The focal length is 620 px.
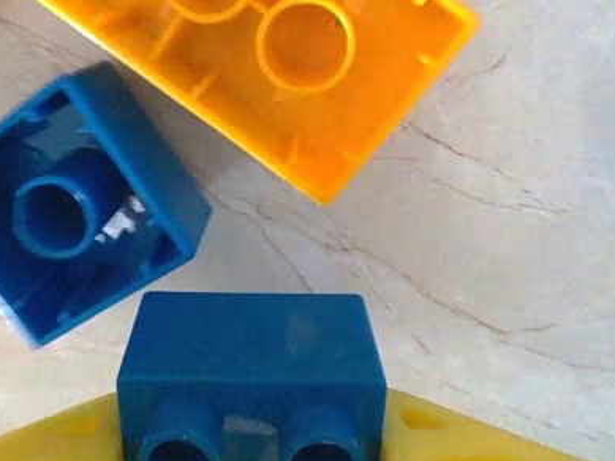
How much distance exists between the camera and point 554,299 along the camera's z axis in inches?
4.64

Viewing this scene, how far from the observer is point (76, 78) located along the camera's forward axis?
8.4 cm

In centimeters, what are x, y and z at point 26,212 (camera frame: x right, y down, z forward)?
(-4.3, -0.3, 9.0)

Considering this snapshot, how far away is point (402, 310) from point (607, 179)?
0.041 m

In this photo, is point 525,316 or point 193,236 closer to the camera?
point 193,236

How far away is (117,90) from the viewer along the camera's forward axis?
97mm

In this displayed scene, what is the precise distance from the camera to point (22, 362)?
0.124m

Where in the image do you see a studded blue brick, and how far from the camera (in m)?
(250, 363), 0.075 m

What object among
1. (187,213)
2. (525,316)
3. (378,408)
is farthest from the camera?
(525,316)

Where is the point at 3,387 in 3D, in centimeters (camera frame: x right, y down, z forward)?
(-6.4, 3.3, 12.7)

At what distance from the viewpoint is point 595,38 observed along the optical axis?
3.95 inches

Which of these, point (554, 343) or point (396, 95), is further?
point (554, 343)

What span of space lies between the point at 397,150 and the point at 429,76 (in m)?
0.028

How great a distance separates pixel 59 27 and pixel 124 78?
0.54 inches

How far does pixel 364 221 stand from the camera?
112 mm

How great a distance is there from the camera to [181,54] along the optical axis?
0.309 feet

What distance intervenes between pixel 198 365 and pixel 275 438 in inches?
0.50

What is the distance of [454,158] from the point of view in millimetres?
108
